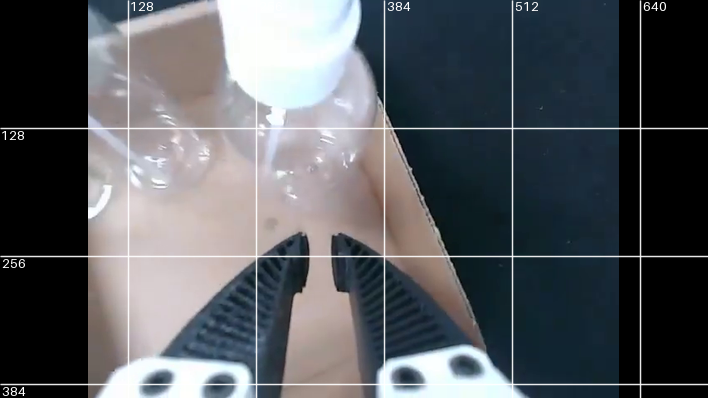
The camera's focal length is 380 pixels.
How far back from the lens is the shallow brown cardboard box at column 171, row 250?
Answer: About 18.4 cm.
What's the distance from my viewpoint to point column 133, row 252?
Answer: About 18.2 cm.
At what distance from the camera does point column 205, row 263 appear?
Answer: About 18.3 cm.
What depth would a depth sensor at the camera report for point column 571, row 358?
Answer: About 19.2 cm.
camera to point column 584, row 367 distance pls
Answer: About 18.9 cm.
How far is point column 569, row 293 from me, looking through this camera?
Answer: About 19.3 cm.
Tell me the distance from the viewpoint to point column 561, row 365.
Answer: About 19.1 cm.
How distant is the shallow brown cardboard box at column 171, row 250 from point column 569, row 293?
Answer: About 20.0 cm.
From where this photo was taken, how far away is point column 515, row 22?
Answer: About 21.4 cm.
